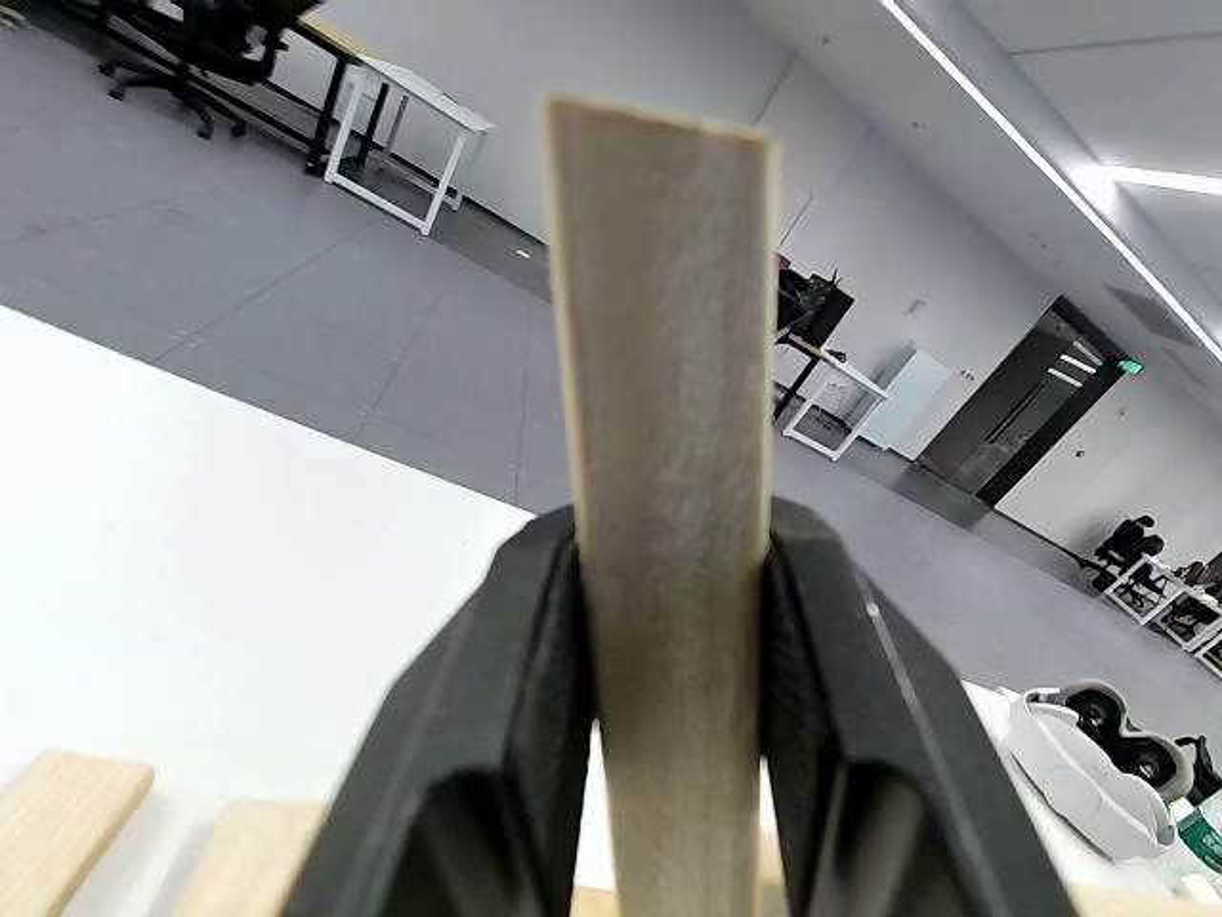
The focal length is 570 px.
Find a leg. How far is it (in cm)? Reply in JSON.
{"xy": [667, 480], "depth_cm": 6.7}
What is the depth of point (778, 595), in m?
0.070
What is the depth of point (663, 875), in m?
0.086
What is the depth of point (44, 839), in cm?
20.0
